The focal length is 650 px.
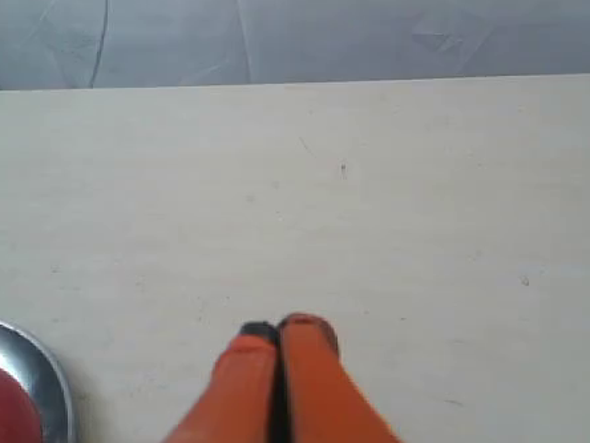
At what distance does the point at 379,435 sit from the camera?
82 mm

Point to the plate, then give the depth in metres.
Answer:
(45, 375), 0.374 metres

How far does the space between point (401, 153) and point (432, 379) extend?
242 millimetres

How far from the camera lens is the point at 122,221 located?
1.688 ft

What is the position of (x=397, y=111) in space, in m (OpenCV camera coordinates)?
(0.097, -0.104, 0.614)

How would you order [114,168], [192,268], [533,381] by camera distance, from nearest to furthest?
[533,381], [192,268], [114,168]

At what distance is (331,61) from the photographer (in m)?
0.793

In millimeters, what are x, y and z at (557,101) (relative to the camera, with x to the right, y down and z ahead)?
(235, -108, 592)

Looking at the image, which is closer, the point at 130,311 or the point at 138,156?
the point at 130,311

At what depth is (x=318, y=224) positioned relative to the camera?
0.481 meters

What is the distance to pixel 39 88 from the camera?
930 mm

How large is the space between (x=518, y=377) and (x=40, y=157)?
18.60 inches

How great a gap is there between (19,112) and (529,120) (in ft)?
1.738

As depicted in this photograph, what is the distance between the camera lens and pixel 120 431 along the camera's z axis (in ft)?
1.148

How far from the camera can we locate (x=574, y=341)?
36.6 centimetres

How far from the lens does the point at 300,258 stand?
45.0 centimetres

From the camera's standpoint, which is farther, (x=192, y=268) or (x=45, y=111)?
(x=45, y=111)

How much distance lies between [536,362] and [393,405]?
8.0 centimetres
